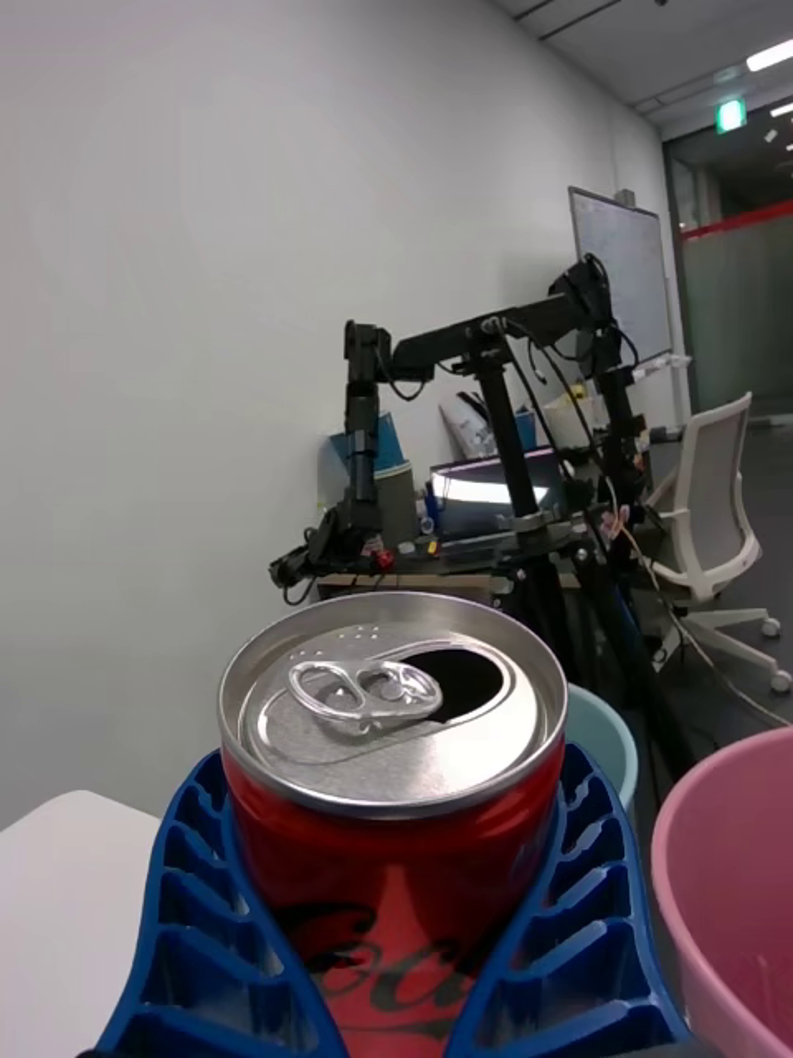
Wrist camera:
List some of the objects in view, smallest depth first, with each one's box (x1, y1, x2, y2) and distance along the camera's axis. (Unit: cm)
pink plastic bucket: [653, 729, 793, 1058]; 24.8 cm
light blue bucket: [565, 684, 638, 812]; 31.1 cm
computer monitor: [430, 448, 567, 541]; 180.8 cm
white office chair: [648, 393, 793, 694]; 212.4 cm
whiteboard: [570, 188, 672, 360]; 363.0 cm
green exit sign: [715, 98, 747, 134]; 567.8 cm

